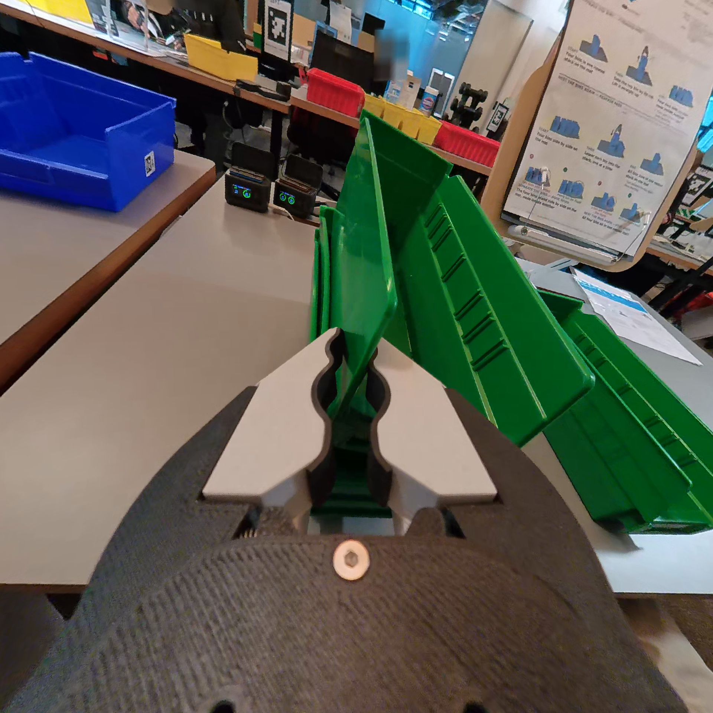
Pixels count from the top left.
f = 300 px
What's the depth to pixel column 87, row 475 in millimeters? Answer: 209 millimeters
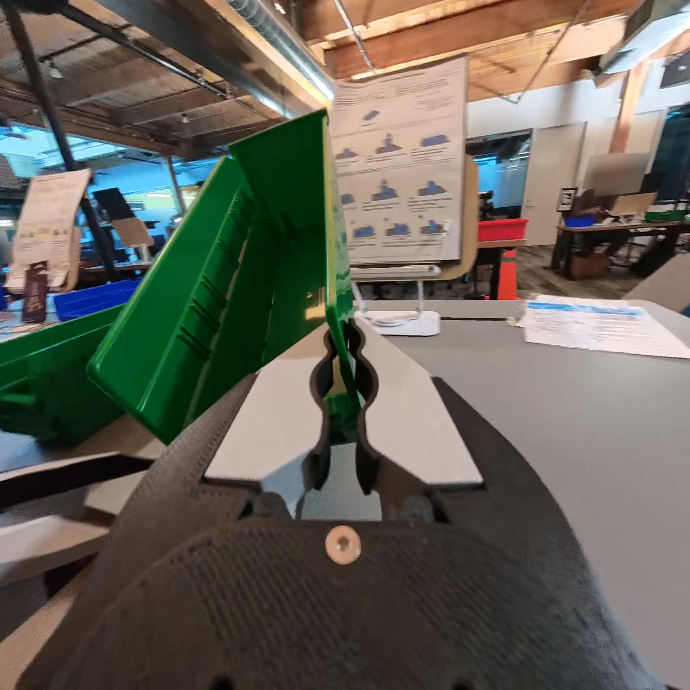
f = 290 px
What's the depth to pixel column 14, row 187 in millimeters? Answer: 3136 millimeters
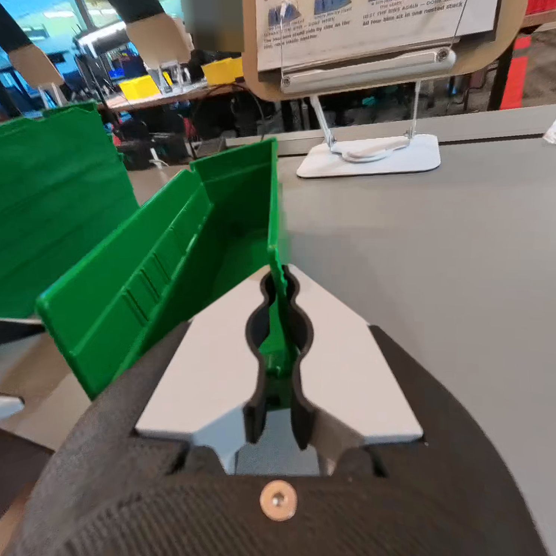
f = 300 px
What's the depth to pixel column 25, row 485 in millimeters? Answer: 312 millimeters
